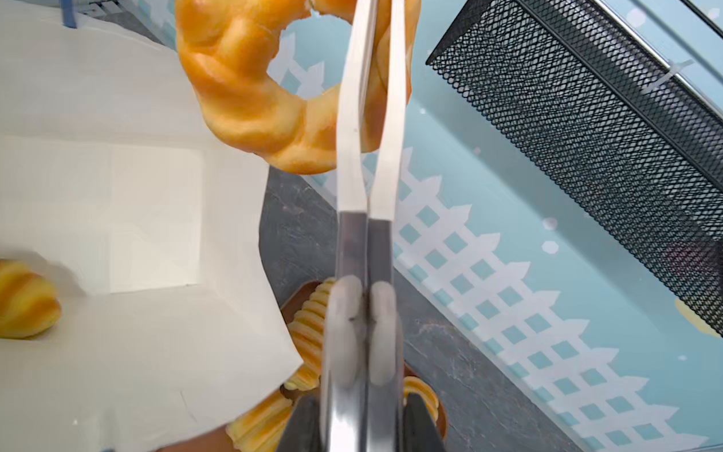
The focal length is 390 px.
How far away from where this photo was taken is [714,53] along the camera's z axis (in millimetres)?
376

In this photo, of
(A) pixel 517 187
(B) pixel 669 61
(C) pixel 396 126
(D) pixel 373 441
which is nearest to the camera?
(D) pixel 373 441

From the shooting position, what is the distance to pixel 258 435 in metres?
0.39

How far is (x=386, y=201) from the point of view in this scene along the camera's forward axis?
103mm

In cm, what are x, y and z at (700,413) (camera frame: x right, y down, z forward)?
(49.8, 25.7, 58.0)

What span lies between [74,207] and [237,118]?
266 mm

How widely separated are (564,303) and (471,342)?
0.521 ft

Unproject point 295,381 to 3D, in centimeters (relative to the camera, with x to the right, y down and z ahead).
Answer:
(-7.4, 16.1, 44.0)

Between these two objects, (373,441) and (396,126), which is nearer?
(373,441)

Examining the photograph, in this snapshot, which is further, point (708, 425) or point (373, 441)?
point (708, 425)

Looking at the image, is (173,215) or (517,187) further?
(517,187)

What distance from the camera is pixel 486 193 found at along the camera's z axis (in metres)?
0.56

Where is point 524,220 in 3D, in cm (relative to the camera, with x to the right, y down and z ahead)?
(23.4, -0.8, 55.5)

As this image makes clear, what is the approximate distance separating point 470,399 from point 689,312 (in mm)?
314

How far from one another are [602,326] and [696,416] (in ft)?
0.61

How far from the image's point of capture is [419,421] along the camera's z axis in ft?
0.28

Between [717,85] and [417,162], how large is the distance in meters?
0.34

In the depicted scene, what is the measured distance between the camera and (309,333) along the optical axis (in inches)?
18.36

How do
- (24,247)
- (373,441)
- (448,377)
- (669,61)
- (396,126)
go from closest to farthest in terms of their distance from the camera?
(373,441) < (396,126) < (24,247) < (669,61) < (448,377)

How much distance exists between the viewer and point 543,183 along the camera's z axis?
51.6cm

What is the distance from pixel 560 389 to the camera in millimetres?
678

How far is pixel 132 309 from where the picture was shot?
344 millimetres
